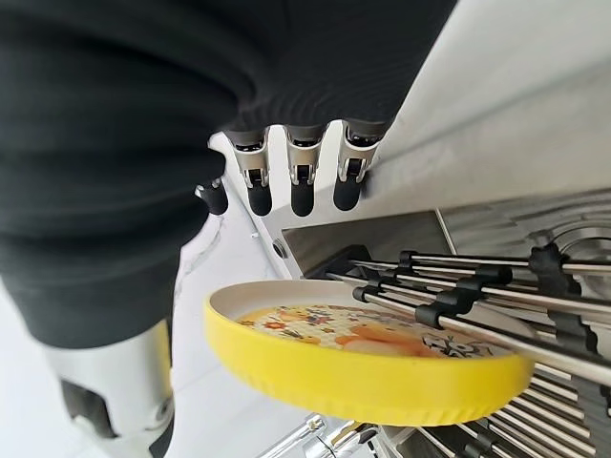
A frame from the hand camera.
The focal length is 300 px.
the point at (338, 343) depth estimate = 10.2cm
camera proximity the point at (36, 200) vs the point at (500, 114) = the point at (36, 200)
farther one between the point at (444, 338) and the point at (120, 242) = the point at (444, 338)
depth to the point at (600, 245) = 9.9cm
